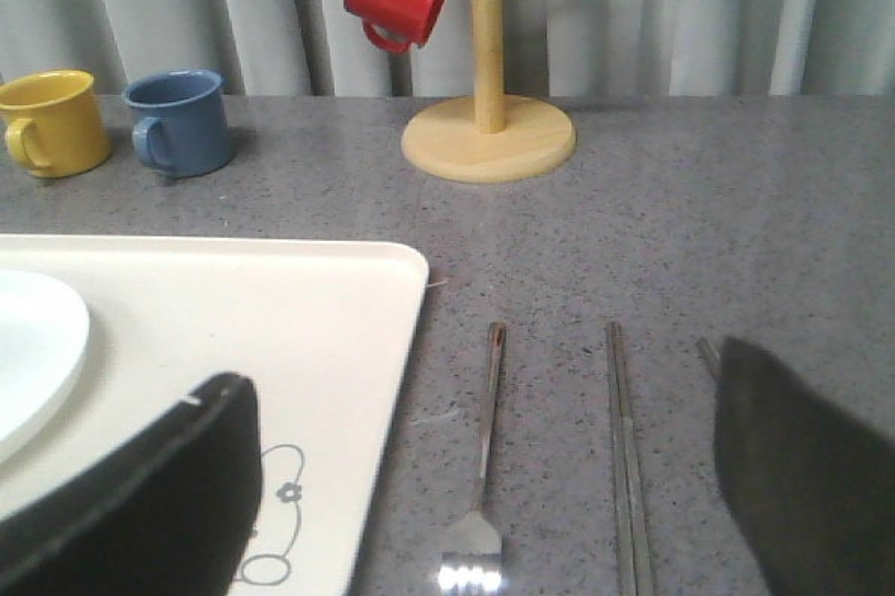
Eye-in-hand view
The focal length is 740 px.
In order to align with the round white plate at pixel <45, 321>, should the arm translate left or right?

left

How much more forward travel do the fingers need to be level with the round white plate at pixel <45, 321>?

11.5 inches

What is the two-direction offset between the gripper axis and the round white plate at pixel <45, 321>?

10.2 inches to the left, 5.5 inches down

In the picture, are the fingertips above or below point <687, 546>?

above

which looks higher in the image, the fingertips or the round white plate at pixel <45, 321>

the round white plate at pixel <45, 321>

